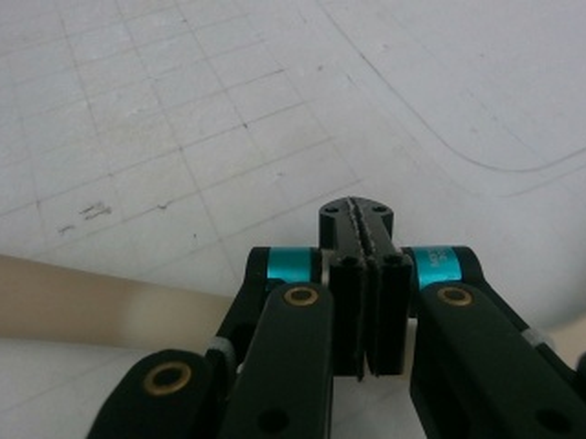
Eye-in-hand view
> Depth estimate for the point at <464, 262>, please. Report lengths in mm. Digits only.
74
> Find the distance between the point at <147, 324> and the camera. Report lengths in mm. Digits only.
91
> Tell me the distance from the viewpoint to the point at <207, 330>. Report lengths in mm. Digits only.
92
> Tell me the distance from the viewpoint to the point at <310, 156>. Report lengths in mm. Digits only.
134
> Checking: how far is the point at <310, 156> from the point at <343, 37> (mm)? Digits only.
64
> How far does the camera sit from the point at <50, 85> (mm)? Digits only.
155
> I need to know if the point at <251, 145> is closer than 80mm to the camera. (Y/N)
N.
> From where this photo was taken, how far away is the point at <343, 37> (mm)? Digits only.
164
